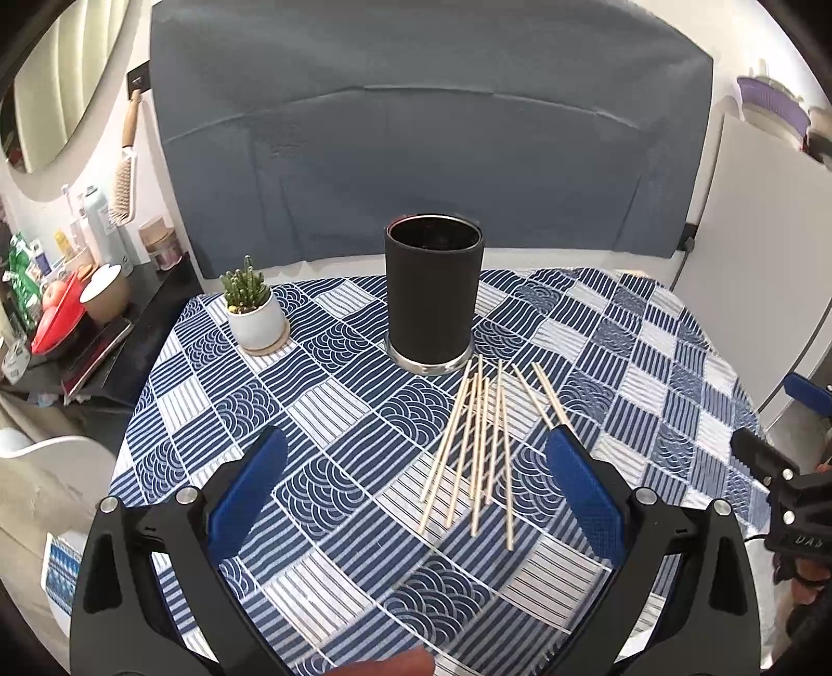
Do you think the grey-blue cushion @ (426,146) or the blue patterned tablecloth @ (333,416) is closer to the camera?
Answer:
blue patterned tablecloth
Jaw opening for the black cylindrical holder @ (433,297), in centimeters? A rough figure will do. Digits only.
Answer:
10
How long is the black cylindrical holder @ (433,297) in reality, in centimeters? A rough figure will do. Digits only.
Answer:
20
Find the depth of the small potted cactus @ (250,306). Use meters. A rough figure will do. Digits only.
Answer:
0.38
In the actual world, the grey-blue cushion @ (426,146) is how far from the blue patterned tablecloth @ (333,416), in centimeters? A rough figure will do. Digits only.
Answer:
44
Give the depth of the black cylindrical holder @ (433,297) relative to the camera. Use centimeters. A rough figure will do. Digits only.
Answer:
33
